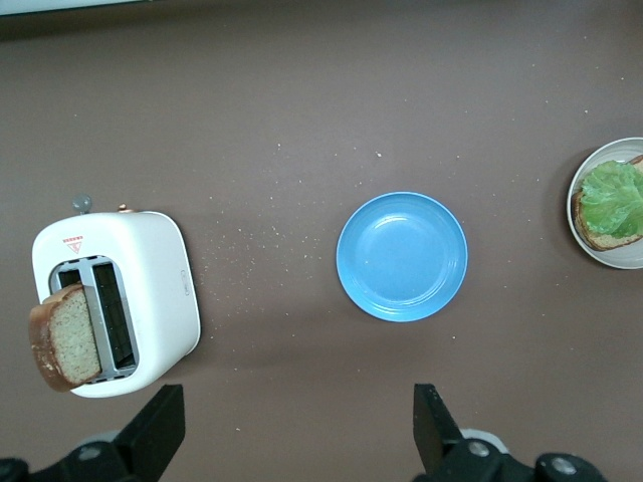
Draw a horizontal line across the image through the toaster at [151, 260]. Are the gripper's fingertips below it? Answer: Yes
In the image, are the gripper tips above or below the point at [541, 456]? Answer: Above
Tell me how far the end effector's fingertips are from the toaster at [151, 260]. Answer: Approximately 384 millimeters
